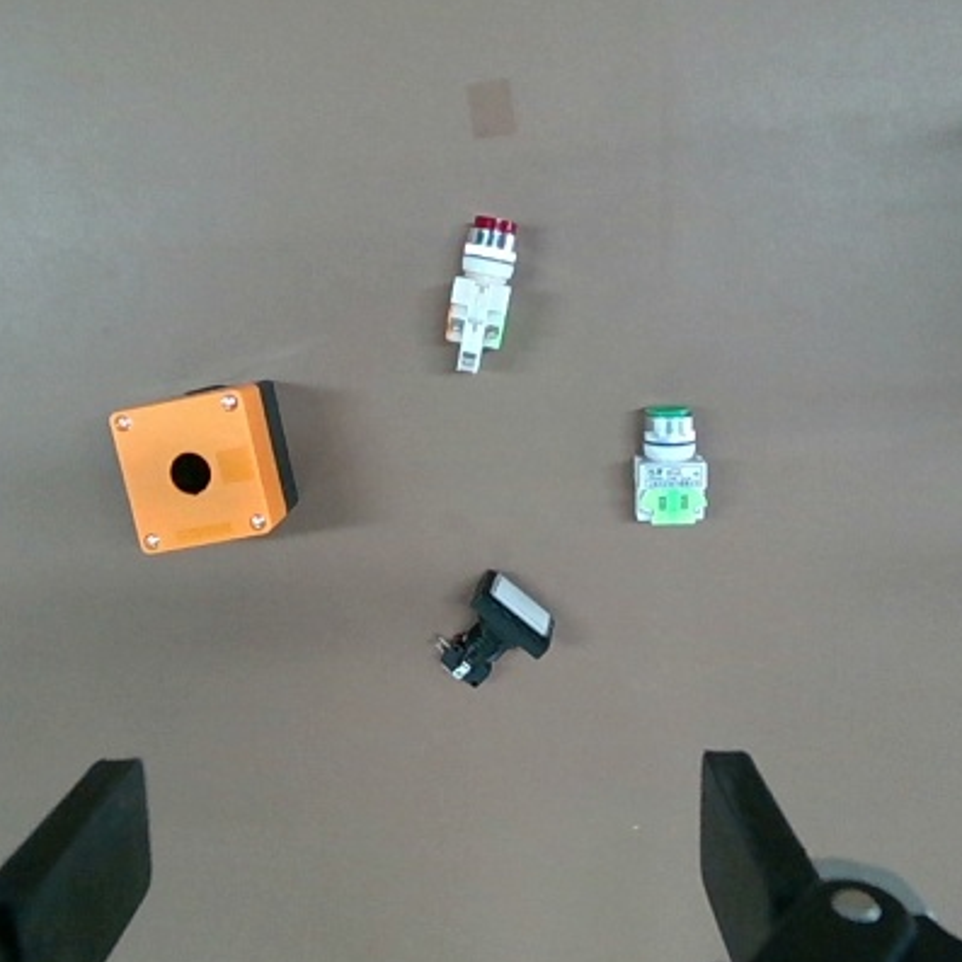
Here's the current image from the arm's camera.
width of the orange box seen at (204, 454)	85 millimetres
